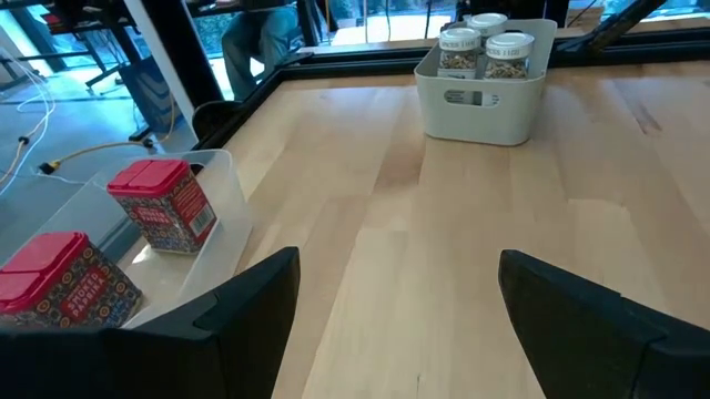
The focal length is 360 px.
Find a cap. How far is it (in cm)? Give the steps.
Pixel: (508, 45)
Edges: (486, 46), (531, 46)
Size in the image = 531 − 486 = 45 px
Actual size ≈ 4.2 cm
Distance = focal length × actual size ÷ size in the image = 360 × 4.2 ÷ 45 = 33.6 cm
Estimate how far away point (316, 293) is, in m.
0.30
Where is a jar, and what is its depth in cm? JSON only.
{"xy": [459, 39], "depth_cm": 37.9}
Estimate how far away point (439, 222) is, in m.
0.34
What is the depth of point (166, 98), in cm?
266.1
